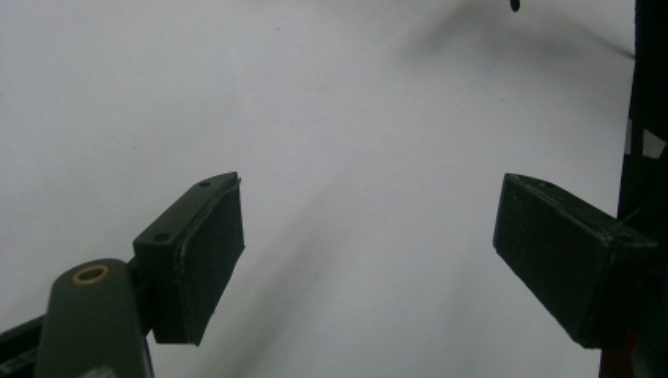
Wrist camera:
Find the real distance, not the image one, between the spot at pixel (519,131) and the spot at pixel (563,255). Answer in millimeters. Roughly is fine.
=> Around 206 millimeters
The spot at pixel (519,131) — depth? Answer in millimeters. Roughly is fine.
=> Around 246 millimeters
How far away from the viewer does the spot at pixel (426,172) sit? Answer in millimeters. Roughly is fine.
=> Around 206 millimeters
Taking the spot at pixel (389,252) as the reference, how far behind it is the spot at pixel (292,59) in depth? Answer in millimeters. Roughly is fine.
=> Around 56 millimeters
